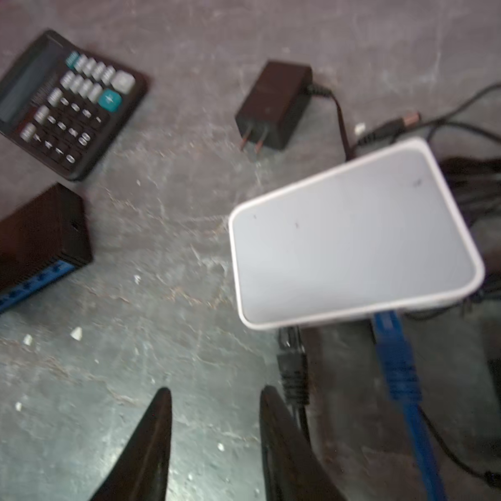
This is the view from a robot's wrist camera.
Prompt: Would it be wrong to say the gripper is to the right of the black adapter in the wrist camera image?
Response: Yes.

Prompt: Which way should I push the black calculator to get it closer to the black adapter: left or right, from the camera's view?
Response: Right.

Prompt: If the gripper's shell got scuffed by the black calculator, which side, right or left in the camera's view, would the scuff most likely be on?
Response: Left.

Prompt: Dragging both straight at the camera, does the black calculator reach it after the black adapter?
Response: Yes.

